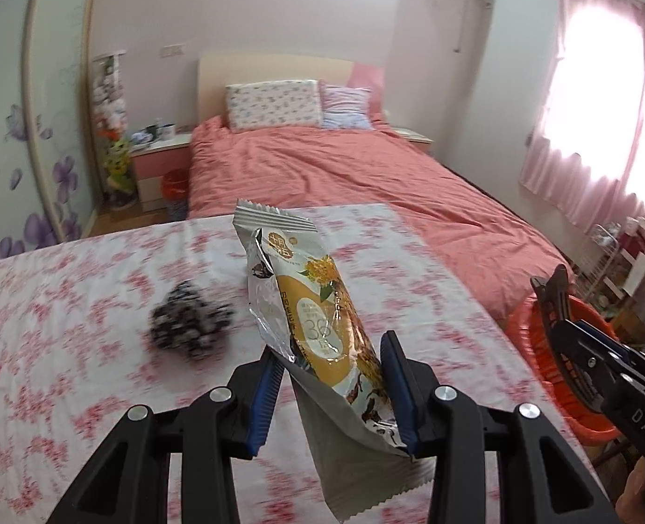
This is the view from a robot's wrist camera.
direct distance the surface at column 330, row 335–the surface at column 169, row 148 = 194 centimetres
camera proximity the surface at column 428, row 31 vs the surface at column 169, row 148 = the surface at column 169, row 148
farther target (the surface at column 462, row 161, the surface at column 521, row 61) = the surface at column 462, row 161
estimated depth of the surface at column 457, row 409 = 6 centimetres
